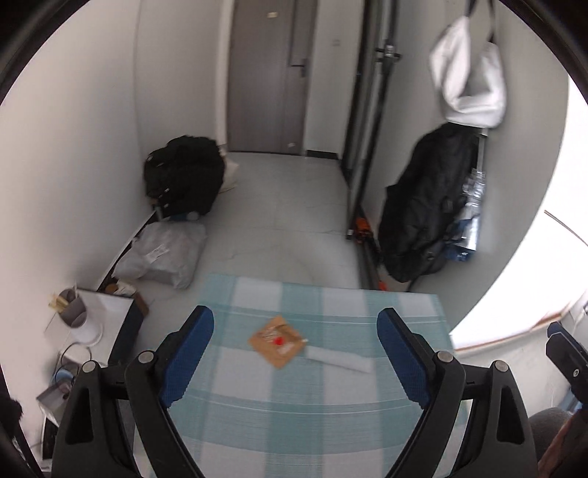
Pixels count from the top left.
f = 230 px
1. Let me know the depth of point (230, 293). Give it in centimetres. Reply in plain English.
Point (230, 293) sits 36.7 cm from the camera.
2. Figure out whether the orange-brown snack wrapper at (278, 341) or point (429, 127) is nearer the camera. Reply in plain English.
For point (429, 127) versus the orange-brown snack wrapper at (278, 341), closer to the camera is the orange-brown snack wrapper at (278, 341).
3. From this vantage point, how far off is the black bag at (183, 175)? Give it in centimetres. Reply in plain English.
In this image, the depth of the black bag at (183, 175) is roughly 91.6 cm.
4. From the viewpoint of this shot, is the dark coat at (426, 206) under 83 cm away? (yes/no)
Yes
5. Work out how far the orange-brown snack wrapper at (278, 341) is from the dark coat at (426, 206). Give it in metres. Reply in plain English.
From the orange-brown snack wrapper at (278, 341) to the dark coat at (426, 206) it is 0.438 m.
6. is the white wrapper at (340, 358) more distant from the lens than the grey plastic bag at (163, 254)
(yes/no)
No
